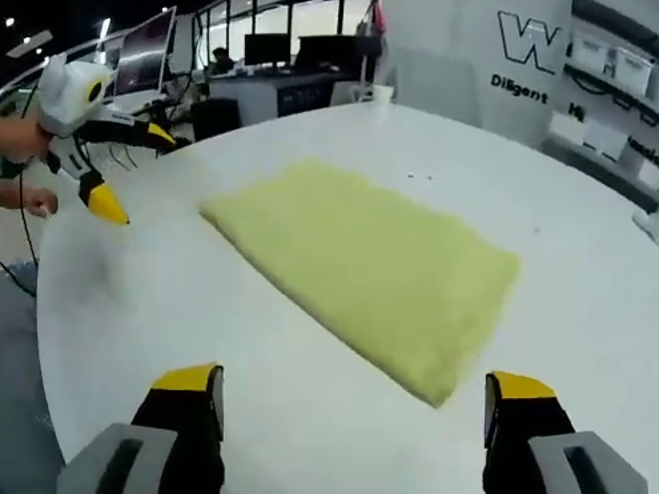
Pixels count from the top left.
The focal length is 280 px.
Query: i need the depth for the white cup at pixel column 376, row 95
I need it in cm.
Result: 85.8cm
Query: Estimate, in the real 3D scene, the distance from the garment at pixel column 366, row 264 to the white cup at pixel column 376, row 95. I need it in cm.
Result: 79.7cm
Query: What depth would a depth sensor at the camera report for pixel column 207, row 171? I need it in cm.
Result: 46.8cm
Query: Tell me how far into the scene pixel column 481, row 268 sits, measured from the camera. I need it in cm.
Result: 27.8cm
Query: What's nearer the camera in this picture, pixel column 300, row 67 or the garment at pixel column 366, row 264?
Result: the garment at pixel column 366, row 264
